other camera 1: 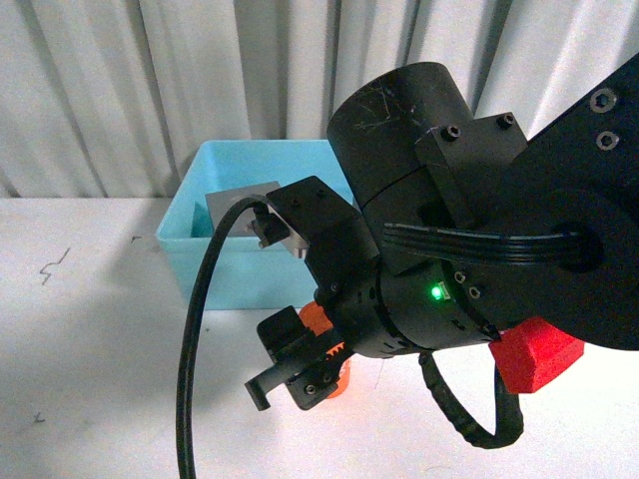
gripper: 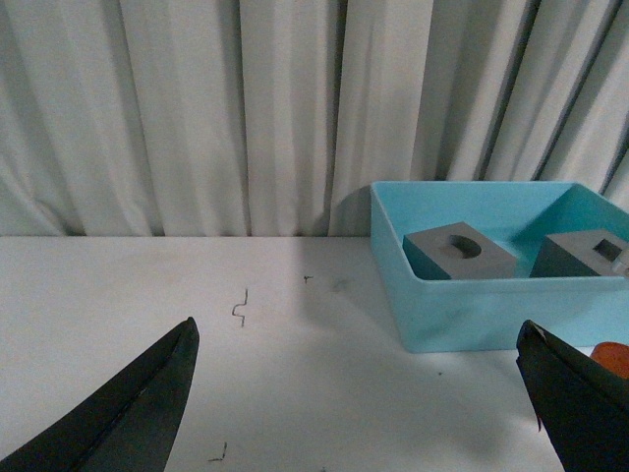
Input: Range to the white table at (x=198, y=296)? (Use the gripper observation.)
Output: 494 mm or so.
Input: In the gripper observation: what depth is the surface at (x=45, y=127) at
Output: It's about 501 mm away.
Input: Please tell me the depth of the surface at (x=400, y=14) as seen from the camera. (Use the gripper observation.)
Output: Somewhere near 434 mm.
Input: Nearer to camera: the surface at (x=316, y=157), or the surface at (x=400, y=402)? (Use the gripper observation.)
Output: Pretty sure it's the surface at (x=400, y=402).
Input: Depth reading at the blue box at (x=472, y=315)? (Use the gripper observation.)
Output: About 384 mm from the camera.
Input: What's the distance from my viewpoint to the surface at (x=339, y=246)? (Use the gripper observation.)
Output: 603 mm from the camera.
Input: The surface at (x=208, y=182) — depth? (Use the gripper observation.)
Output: 555 mm, roughly.
